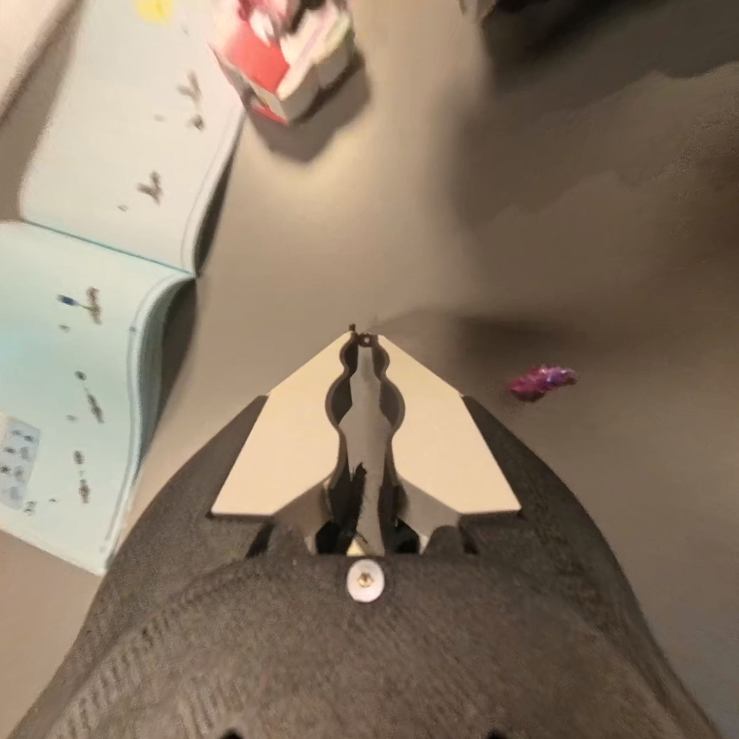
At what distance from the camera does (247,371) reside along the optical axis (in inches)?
7.02

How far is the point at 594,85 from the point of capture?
0.496 ft

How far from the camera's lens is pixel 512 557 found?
57 mm

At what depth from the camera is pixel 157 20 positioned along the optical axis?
0.612 feet

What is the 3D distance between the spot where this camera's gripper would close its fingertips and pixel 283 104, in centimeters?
12.6

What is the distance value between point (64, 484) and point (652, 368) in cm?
33.6

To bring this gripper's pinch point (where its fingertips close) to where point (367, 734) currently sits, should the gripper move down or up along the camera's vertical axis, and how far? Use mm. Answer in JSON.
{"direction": "down", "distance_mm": 58}

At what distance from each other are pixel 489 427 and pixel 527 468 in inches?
0.58

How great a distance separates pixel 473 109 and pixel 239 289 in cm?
15.7

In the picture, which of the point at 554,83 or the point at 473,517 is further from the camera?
the point at 554,83

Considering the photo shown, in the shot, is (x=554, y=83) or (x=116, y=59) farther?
(x=116, y=59)

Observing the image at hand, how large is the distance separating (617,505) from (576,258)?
12.0 centimetres

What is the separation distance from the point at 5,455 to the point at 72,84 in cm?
24.0

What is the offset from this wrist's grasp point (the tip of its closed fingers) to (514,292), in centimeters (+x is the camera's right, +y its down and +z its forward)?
(7.3, -2.4, 0.4)

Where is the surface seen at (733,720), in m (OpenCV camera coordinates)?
(0.161, 0.155, 0.137)

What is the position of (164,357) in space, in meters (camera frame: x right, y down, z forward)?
(-0.124, -0.007, 0.187)

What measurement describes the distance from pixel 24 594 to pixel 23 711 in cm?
7.2

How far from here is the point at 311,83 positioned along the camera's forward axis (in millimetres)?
159

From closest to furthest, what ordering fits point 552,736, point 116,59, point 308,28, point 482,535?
point 552,736
point 482,535
point 308,28
point 116,59

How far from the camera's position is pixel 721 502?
5.54 inches

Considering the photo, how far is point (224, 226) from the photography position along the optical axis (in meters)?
0.18

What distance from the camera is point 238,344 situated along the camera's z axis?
179 millimetres

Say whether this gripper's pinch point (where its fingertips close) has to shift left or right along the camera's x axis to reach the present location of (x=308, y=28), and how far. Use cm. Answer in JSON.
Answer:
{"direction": "left", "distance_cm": 2.9}

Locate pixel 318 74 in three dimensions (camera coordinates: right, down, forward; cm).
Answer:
(-2.6, -15.0, 15.8)

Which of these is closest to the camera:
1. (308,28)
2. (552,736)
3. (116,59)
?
(552,736)

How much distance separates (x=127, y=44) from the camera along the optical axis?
0.19 metres

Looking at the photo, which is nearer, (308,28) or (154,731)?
(154,731)
